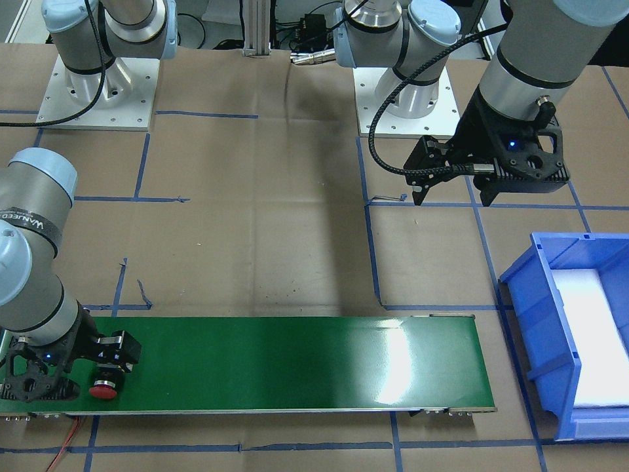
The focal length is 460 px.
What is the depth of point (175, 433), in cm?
74.2
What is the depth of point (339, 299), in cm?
87.1
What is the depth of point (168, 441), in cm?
73.6
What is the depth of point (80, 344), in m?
0.561
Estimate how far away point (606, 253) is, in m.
0.846
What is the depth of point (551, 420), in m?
0.774
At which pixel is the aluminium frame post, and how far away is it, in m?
(257, 13), 1.089 m
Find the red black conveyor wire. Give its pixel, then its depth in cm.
(76, 420), 73.4 cm
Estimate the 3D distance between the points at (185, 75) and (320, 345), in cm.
78.0
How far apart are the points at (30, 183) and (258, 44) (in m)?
0.813
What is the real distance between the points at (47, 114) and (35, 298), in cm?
74.6
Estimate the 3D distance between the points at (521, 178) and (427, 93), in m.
0.706
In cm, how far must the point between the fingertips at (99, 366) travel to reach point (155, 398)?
9.7
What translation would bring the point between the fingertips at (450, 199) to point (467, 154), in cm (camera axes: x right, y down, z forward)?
-1.3, -4.2, -9.1
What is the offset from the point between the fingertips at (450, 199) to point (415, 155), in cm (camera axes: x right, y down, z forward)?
-6.5, -4.5, -6.6
